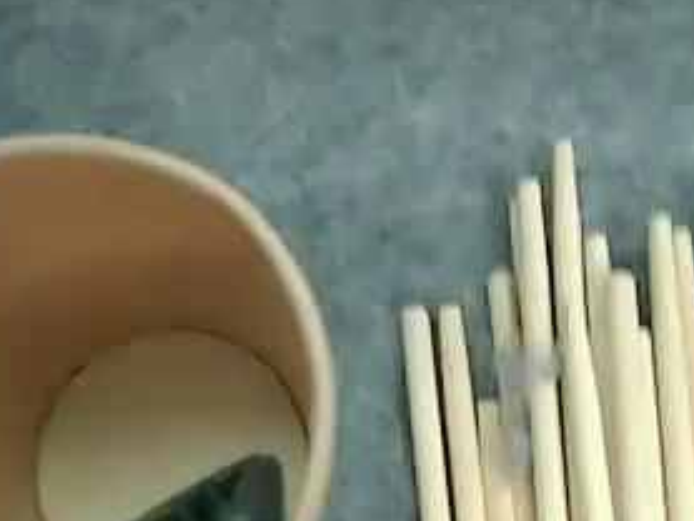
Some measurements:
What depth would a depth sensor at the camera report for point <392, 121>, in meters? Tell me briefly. Roughly 0.235 metres from the viewpoint.
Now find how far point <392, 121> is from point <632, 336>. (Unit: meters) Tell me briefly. roughly 0.066 metres
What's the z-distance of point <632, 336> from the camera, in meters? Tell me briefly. 0.213 metres.
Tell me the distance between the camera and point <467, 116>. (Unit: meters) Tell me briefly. Close to 0.234 metres.
